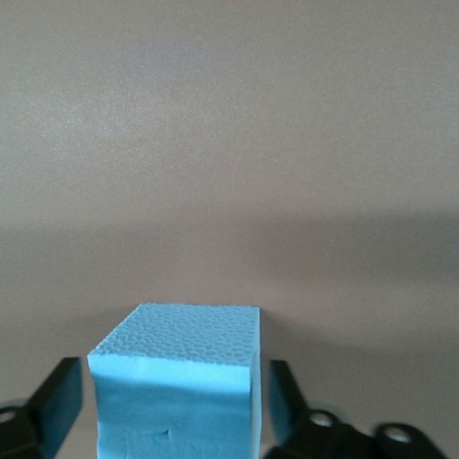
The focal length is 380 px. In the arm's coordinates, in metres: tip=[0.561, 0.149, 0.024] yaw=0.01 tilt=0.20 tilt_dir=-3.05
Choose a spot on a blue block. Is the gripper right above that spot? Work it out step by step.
Blue block: pixel (176, 391)
Spot straight below the gripper: (177, 373)
Offset right in the image ≈ 0.007 m
Offset up in the image ≈ 0.011 m (measured parallel to the ground, though from here the point appears below the landing spot)
Image right, in the arm's axes = (cos(yaw), sin(yaw)) = (cos(0.01), sin(0.01)) = (1.000, 0.010)
Image up, in the arm's axes = (-sin(yaw), cos(yaw)) = (-0.010, 1.000)
Move = offset right × image right + offset up × image up = 0.007 × (1.000, 0.010) + 0.011 × (-0.010, 1.000) = (0.007, 0.011) m
New position = tip + move = (0.561, 0.149) + (0.007, 0.011) = (0.568, 0.160) m
Distance to move = √(0.007² + 0.011²) = 0.013 m
Lined up (within 0.02 m)? 0.013 < 0.02, so yes
